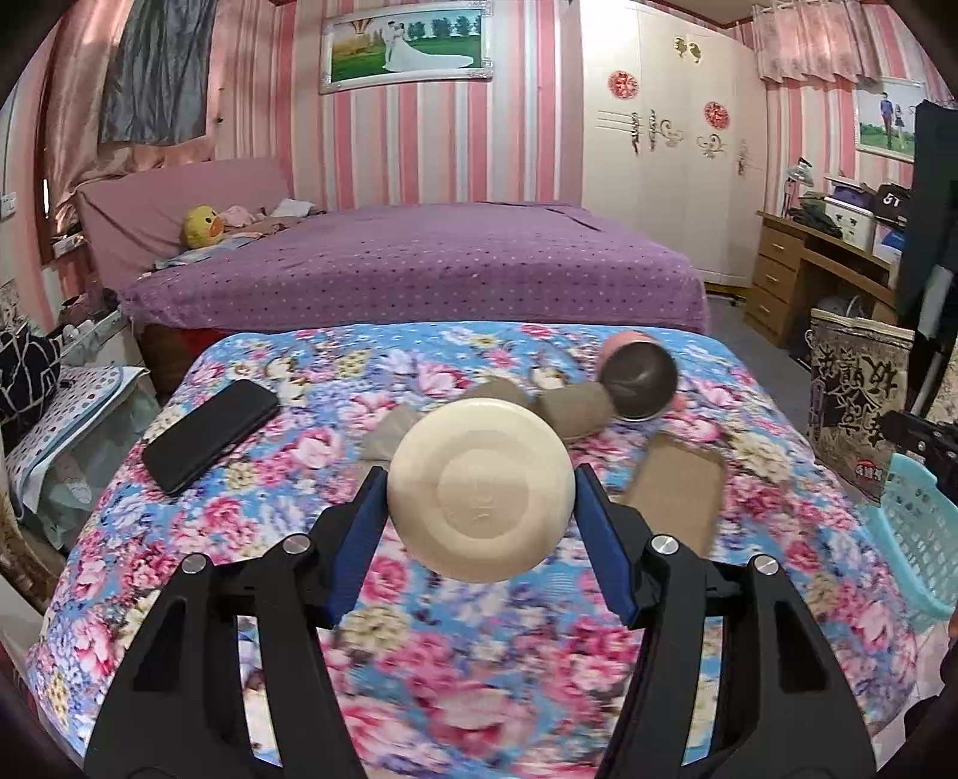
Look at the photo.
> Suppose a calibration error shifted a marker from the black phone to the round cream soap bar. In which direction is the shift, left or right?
right
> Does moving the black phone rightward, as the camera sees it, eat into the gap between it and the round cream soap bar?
yes
